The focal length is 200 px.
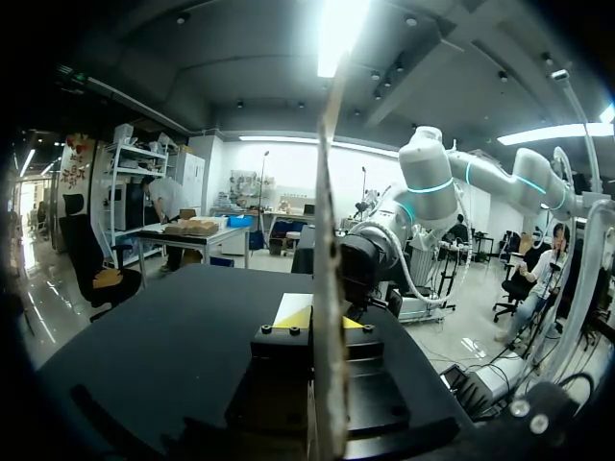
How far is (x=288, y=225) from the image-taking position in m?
4.08

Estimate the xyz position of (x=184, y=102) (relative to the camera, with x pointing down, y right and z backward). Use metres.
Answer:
(-2.553, -2.479, -2.550)

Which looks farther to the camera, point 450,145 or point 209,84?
point 450,145

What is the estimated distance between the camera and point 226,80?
2606mm

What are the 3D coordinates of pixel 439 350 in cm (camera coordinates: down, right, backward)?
(90.3, 98.6, -121.7)

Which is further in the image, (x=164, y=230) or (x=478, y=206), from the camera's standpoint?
(x=478, y=206)

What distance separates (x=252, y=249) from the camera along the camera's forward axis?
3880 mm

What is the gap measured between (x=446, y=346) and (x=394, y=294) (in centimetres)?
68.8

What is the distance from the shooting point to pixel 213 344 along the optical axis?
299 millimetres

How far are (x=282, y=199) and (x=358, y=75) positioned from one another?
3053 mm

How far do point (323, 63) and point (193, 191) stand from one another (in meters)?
3.23

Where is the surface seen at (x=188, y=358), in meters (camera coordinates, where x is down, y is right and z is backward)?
(0.204, -0.215, -0.244)

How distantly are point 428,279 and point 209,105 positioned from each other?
5221 mm

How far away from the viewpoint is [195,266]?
26.53 inches

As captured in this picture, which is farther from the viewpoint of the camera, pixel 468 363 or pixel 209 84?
pixel 209 84

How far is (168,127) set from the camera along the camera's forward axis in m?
2.82

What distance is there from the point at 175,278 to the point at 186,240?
775mm

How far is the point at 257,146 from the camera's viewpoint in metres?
4.35

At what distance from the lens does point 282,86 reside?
3032 mm

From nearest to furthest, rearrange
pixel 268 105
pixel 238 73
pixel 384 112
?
pixel 238 73
pixel 384 112
pixel 268 105

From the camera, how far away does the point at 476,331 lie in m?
1.39

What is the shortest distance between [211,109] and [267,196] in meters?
2.64

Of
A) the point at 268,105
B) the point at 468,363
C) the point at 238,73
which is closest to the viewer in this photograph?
the point at 468,363
